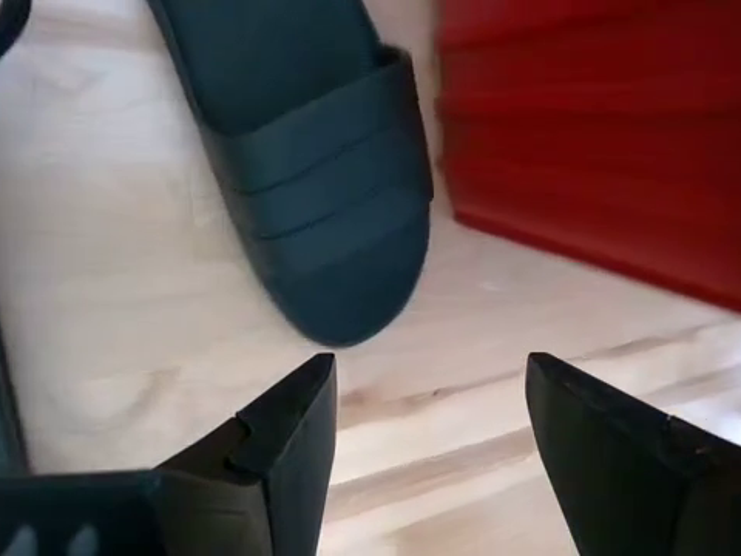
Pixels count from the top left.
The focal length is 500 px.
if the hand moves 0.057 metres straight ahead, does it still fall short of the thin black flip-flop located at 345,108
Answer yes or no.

Yes.

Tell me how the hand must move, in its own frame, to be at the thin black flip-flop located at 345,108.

You'd move 2.6 centimetres to the left, 5.3 centimetres up and 9.8 centimetres forward.

